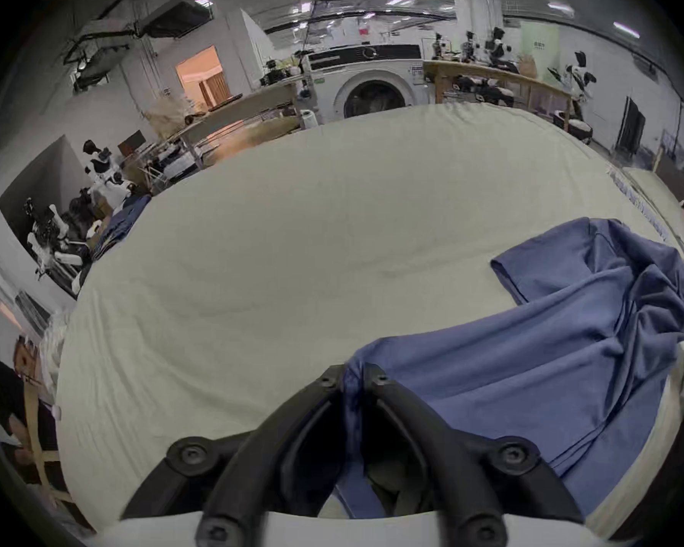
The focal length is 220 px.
Report the depth value at the point at (x=437, y=267). Tell me briefly. -> The camera is 8.2 inches from the point at (x=437, y=267).
In terms of distance to the camera, which is greater: the point at (x=507, y=180) or the point at (x=426, y=343)? Tell me briefly. -> The point at (x=507, y=180) is more distant.
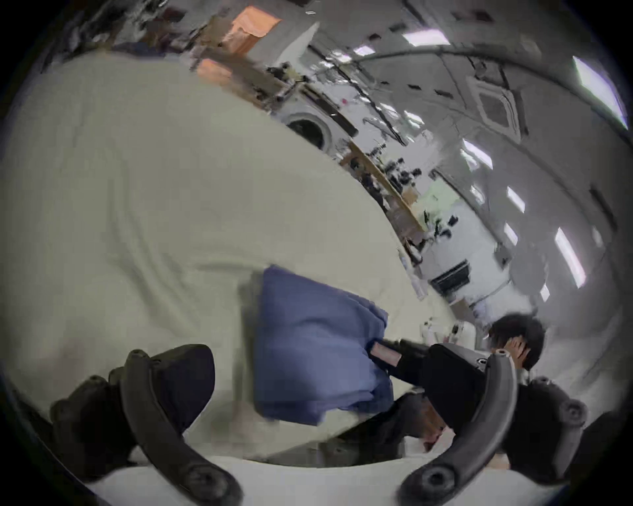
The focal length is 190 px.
Report the depth value at the point at (x=412, y=148). Tell me briefly. -> The camera is 215.0 inches from the point at (x=412, y=148).
In terms of distance to the camera, which is greater: the point at (x=252, y=264) or the point at (x=190, y=118)? Tell me briefly. -> The point at (x=190, y=118) is more distant.
